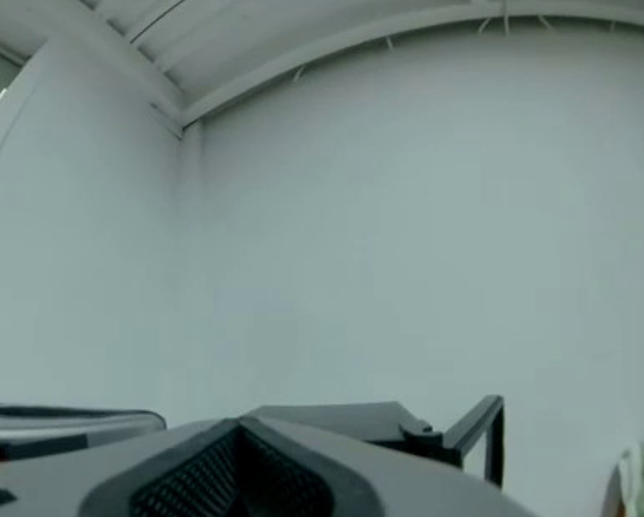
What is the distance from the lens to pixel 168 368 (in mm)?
977

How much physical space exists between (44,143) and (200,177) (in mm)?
889

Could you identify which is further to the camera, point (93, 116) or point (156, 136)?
point (156, 136)

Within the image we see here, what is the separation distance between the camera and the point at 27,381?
370mm

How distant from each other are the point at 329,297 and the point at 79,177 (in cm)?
117.7

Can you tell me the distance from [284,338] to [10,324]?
100.2 cm

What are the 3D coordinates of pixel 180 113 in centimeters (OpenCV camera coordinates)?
(-89.8, -103.9, 145.6)

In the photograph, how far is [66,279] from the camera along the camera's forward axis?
0.60 metres

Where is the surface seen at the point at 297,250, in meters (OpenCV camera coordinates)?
(-0.104, -0.034, 1.125)

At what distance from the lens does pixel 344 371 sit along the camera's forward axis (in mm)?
921

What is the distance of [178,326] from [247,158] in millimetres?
1012

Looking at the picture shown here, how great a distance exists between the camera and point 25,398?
13.65 inches

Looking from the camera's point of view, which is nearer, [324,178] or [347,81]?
[324,178]

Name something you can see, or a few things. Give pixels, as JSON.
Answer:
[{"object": "fridge", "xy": [359, 422]}]

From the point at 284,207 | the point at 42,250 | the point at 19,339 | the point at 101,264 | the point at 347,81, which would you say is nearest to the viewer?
the point at 19,339

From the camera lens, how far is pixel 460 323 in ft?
2.96

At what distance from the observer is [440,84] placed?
1252mm

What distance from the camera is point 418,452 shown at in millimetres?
276
